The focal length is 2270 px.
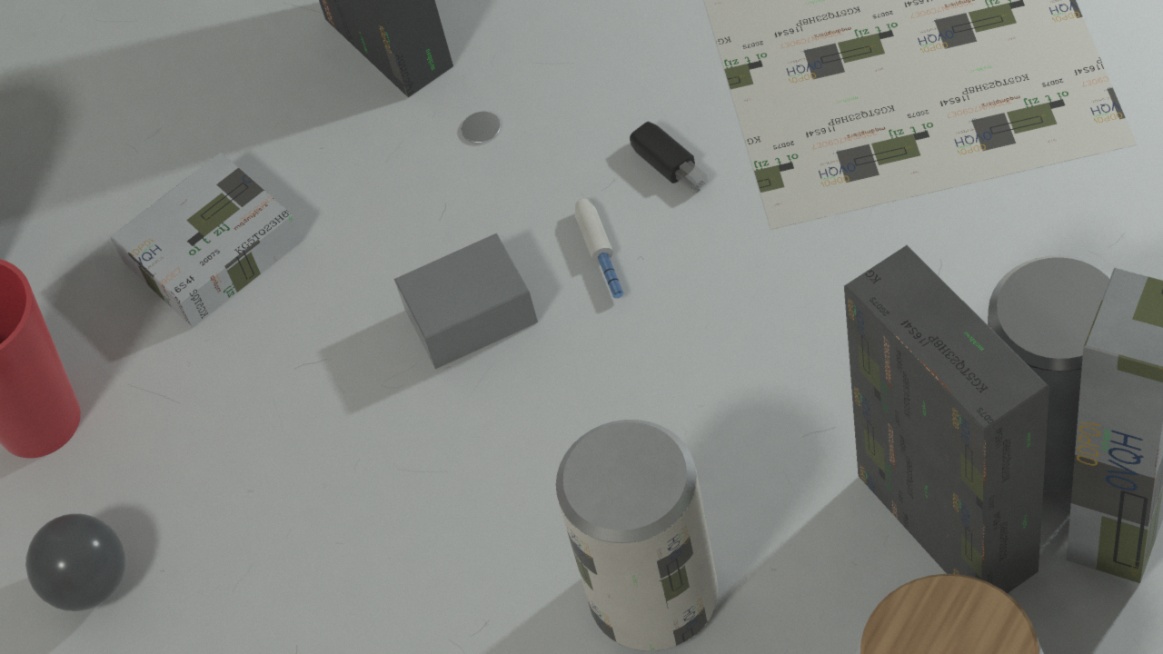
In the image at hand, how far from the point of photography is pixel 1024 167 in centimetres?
127.0

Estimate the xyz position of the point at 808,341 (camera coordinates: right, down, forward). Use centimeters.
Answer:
(12.3, 0.8, 122.6)

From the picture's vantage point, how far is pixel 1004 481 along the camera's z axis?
3.379 feet

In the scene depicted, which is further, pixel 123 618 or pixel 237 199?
pixel 237 199

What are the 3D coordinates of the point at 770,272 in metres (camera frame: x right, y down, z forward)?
(0.104, -0.030, 1.255)

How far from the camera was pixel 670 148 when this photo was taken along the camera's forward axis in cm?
129.5

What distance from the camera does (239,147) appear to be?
53.52 inches

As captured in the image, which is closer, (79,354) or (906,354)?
(906,354)

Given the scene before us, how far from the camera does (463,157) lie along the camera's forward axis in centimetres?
133.1

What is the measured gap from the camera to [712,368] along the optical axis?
1.23 m

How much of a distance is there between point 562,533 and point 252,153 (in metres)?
0.33

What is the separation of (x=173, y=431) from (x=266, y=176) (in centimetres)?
17.8

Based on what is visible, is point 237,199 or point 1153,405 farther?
point 237,199

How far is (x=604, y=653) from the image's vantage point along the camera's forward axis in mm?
1138

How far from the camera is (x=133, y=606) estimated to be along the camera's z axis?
3.910 ft

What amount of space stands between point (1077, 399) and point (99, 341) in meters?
0.55

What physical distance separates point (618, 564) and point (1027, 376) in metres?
0.21

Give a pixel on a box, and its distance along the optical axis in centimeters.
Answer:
(206, 239), 128.9 centimeters
